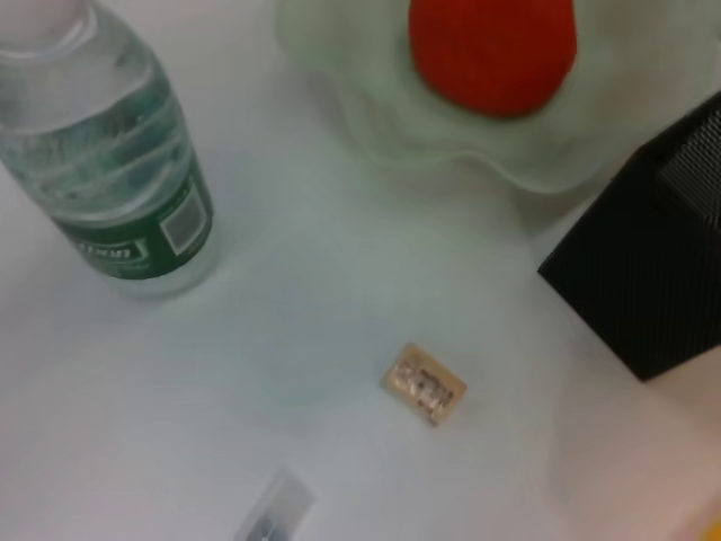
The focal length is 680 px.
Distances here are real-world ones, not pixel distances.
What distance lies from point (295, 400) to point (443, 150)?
5.74 inches

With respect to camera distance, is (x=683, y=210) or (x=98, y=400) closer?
(x=683, y=210)

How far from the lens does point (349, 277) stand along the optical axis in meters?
0.321

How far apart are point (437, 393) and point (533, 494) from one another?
0.058m

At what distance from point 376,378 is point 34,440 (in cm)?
14.4

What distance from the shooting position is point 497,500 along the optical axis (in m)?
0.288

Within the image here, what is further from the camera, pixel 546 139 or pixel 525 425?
pixel 546 139

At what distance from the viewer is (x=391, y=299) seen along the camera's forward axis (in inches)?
12.53

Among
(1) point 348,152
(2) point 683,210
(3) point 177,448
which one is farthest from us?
(1) point 348,152

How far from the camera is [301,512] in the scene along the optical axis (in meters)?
0.281

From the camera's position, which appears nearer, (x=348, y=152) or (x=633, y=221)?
(x=633, y=221)

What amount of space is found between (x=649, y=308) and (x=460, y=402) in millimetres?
88

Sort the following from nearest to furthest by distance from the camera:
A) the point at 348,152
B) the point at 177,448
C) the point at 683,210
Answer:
the point at 683,210, the point at 177,448, the point at 348,152

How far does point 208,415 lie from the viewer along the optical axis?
0.959 ft

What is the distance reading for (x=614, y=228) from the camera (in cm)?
26.2

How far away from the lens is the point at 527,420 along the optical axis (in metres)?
0.301

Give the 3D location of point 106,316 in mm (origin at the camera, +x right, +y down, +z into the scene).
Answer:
(-116, 20, 306)

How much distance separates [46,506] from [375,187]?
0.200 meters

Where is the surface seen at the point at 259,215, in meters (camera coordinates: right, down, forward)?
(-0.052, -0.027, 0.330)

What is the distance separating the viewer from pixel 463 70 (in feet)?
1.094

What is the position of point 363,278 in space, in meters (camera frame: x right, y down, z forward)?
(-0.002, 0.003, 0.321)

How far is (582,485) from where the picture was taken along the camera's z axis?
293 millimetres

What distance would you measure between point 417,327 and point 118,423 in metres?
0.135
